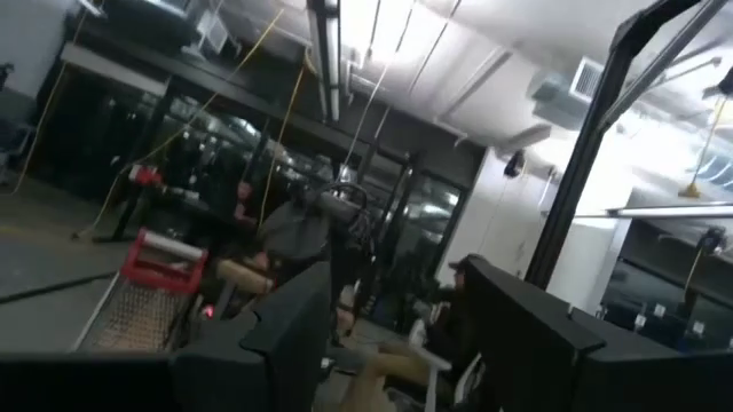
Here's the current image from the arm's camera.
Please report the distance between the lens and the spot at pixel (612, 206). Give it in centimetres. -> About 392.6 centimetres.
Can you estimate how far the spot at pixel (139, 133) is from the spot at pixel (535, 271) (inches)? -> About 207.5 inches.
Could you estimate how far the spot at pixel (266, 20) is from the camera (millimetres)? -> About 4185 millimetres.
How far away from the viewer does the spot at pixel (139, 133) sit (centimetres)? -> About 470.7 centimetres.
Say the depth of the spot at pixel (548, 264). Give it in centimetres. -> About 71.9 centimetres.
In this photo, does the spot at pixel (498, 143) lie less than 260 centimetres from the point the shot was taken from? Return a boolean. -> False
